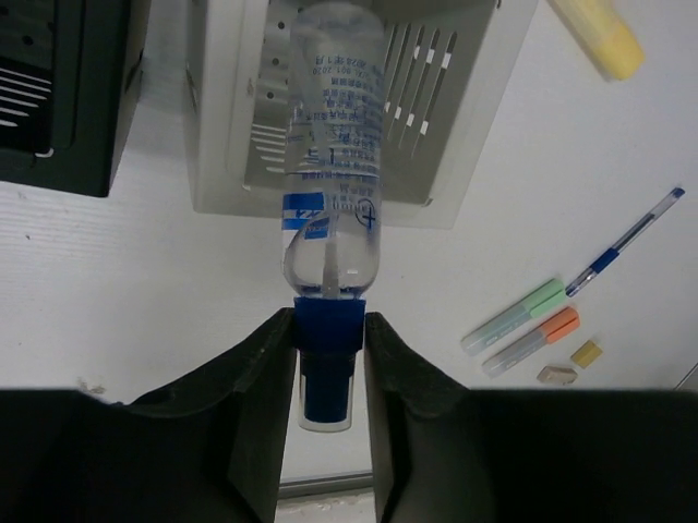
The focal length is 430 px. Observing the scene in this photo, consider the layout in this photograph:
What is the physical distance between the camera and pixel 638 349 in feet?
1.87

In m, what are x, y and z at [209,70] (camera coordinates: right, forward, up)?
(-0.039, 0.121, 0.057)

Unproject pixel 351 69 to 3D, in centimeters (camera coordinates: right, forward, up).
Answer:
(0.2, 11.6, 5.5)

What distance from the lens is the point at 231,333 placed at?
0.34 m

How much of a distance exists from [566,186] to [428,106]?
25.8cm

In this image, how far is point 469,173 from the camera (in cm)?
17.2

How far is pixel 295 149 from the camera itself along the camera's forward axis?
12.2 cm

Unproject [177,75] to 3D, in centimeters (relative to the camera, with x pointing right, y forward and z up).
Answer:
(-9.2, 23.1, 10.5)

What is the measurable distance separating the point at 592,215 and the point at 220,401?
1.386ft

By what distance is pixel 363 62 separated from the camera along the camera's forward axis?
0.385 feet

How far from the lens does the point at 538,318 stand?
46.0cm

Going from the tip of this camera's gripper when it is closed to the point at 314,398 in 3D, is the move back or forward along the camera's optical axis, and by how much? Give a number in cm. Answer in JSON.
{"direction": "back", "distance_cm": 1.9}

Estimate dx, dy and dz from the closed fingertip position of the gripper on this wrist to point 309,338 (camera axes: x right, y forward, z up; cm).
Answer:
(-0.5, -2.1, -0.4)

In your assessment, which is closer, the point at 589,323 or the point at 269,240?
the point at 269,240

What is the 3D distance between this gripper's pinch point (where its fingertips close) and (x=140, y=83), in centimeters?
16.9

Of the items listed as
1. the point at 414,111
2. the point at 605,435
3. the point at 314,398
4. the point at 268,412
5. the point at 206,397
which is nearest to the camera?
the point at 605,435

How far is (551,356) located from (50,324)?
0.50m

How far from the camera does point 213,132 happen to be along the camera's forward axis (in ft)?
0.43

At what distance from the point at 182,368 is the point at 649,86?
17.23 inches

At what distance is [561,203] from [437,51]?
0.897 feet

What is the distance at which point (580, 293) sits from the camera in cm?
45.9

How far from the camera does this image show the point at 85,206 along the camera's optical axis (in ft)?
0.83

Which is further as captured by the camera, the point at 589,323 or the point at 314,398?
the point at 589,323

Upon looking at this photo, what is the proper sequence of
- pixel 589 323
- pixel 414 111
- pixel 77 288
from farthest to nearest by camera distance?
pixel 589 323, pixel 77 288, pixel 414 111

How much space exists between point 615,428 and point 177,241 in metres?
0.28

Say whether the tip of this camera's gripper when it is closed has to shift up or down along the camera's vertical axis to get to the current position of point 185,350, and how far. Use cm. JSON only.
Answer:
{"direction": "down", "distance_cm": 4.7}

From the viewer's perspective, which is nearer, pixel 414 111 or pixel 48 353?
pixel 414 111
